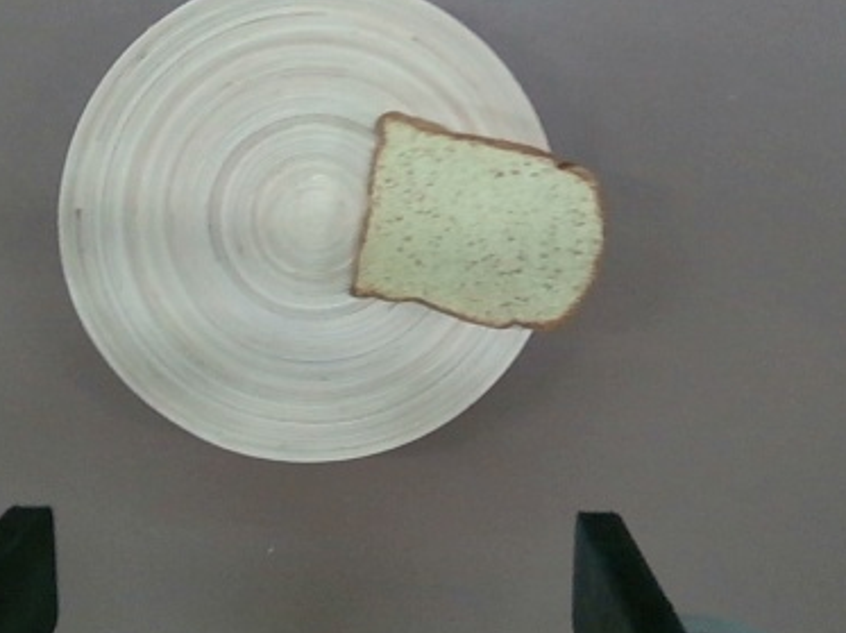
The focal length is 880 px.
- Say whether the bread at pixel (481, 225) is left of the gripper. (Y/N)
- N
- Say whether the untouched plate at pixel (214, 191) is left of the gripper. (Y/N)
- Y
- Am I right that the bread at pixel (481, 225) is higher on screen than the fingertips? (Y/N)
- Y
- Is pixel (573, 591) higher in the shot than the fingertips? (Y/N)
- N
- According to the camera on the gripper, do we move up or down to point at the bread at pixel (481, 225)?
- up
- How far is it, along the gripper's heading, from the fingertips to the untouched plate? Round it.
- 39 cm
